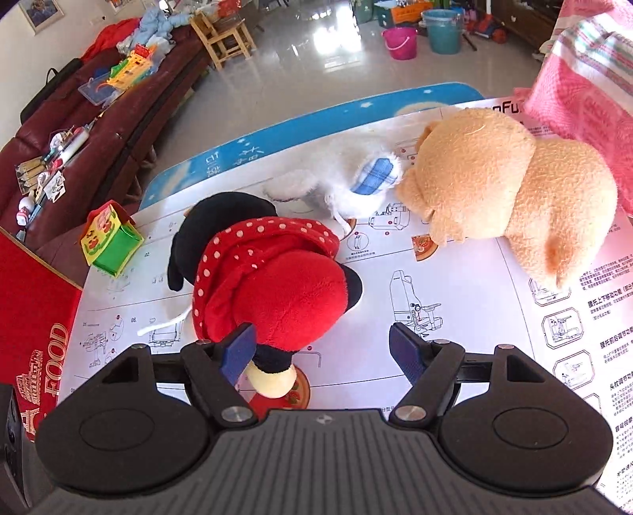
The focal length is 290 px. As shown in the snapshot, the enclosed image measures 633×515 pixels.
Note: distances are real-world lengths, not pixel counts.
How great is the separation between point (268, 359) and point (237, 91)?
6.611 feet

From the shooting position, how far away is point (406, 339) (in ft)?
0.361

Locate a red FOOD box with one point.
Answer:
(35,316)

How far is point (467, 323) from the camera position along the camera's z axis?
217mm

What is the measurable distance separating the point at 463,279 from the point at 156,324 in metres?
0.335

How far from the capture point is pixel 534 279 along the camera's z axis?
0.652ft

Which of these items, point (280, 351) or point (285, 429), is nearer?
point (285, 429)

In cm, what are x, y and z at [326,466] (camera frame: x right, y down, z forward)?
(0.0, 3.6, 4.2)

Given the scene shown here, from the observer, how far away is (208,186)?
0.399 meters

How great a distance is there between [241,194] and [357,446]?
22.3 cm

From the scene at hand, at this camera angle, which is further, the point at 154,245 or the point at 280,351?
the point at 154,245

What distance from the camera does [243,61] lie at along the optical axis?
2.080 m

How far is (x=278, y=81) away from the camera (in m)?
1.618

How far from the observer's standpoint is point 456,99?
0.355 meters

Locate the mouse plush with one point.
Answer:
[268,285]

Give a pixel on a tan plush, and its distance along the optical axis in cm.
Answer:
(513,206), 18.5 cm

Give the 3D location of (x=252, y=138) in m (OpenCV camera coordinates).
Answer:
(-0.116, -0.191, 0.438)

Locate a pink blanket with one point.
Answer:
[585,71]

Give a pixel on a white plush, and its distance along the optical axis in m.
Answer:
(355, 187), 0.234 m

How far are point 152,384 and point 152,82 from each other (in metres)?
2.093

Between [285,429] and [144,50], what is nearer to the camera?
[285,429]

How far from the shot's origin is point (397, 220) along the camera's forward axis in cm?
28.5
